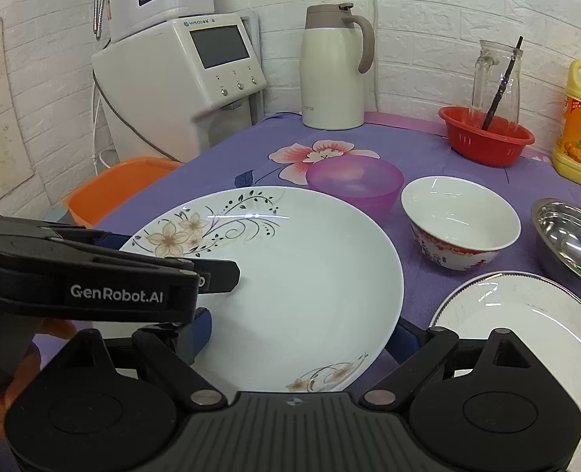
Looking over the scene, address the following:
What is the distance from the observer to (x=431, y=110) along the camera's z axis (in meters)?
0.55

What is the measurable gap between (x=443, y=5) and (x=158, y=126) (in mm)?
693

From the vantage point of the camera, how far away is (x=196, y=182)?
40.5 centimetres

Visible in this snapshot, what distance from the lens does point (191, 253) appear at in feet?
0.67

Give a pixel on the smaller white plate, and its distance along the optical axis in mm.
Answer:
(533, 330), 159 mm

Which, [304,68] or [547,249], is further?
[304,68]

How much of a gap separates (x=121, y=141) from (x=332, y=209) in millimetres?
823

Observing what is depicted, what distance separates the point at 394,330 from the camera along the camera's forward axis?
10.6 cm

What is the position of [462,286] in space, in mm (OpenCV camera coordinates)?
(121, 35, 181)

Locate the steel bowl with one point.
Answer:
(573,239)

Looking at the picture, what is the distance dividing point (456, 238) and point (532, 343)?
12.6 cm

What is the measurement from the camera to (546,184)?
13.58 inches

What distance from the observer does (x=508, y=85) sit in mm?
336

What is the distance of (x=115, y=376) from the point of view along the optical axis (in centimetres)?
5.5

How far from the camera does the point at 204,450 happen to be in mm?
39

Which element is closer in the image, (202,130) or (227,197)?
(227,197)

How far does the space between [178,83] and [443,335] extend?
0.63m

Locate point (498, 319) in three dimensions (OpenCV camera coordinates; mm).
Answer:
(153, 62, 173)

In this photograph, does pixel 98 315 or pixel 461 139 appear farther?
pixel 461 139
